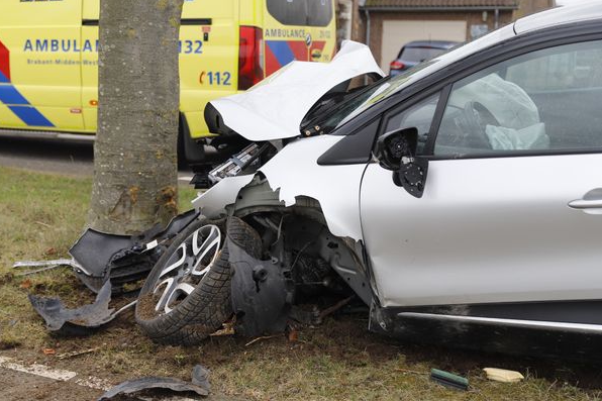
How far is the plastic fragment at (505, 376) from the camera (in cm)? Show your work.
Edge pixels: (483, 371), (524, 378)
Real size ≈ 18.1 cm
Apparent size = √((524 - 483)² + (378 - 371)²) = 42 px
Focal length ≈ 870 px
Distance from the camera = focal length × real size / apparent size = 870 × 18.1 / 42 = 374.9 cm
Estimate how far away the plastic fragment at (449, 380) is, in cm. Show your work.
Edge pixels: (430, 374), (469, 385)
Real size ≈ 17.7 cm
Apparent size = √((469 - 430)² + (385 - 374)²) = 41 px
Distance from the camera = focal length × real size / apparent size = 870 × 17.7 / 41 = 375.6 cm
